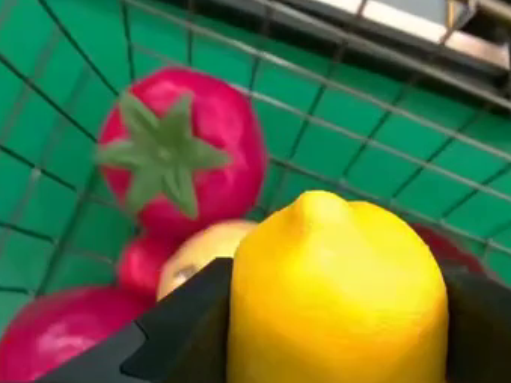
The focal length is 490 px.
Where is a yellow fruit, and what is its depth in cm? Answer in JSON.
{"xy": [338, 303], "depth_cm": 8.0}
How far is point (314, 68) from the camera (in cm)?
26.2
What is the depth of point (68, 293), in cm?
18.0
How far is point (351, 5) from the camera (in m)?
0.26
